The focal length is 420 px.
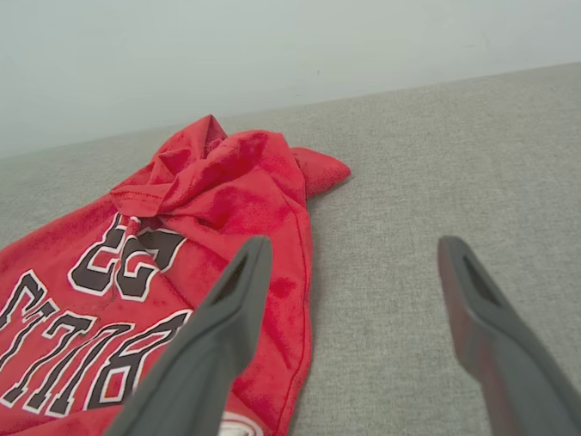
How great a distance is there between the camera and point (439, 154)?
0.313m

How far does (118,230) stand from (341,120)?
0.214m

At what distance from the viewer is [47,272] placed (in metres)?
0.312

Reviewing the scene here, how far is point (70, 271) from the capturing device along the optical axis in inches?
12.08

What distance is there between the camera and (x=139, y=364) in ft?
0.725

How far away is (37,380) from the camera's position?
242 mm

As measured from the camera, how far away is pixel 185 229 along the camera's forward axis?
282mm

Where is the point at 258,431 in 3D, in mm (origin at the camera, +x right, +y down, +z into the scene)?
(-14, 94, 186)

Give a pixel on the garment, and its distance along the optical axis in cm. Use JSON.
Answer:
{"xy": [60, 331], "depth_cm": 26.8}

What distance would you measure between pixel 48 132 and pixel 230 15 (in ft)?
1.245

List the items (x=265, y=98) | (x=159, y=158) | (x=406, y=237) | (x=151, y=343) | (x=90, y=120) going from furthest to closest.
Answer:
1. (x=90, y=120)
2. (x=265, y=98)
3. (x=159, y=158)
4. (x=406, y=237)
5. (x=151, y=343)

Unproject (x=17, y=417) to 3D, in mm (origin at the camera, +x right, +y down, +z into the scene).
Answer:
(-139, 102, 229)

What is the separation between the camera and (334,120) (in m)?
0.403

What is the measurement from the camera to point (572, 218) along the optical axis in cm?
23.8

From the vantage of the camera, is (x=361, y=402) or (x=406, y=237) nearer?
(x=361, y=402)

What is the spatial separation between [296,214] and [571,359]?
171mm

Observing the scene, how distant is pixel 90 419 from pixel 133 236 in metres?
0.123

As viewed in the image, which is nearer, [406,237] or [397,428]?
[397,428]
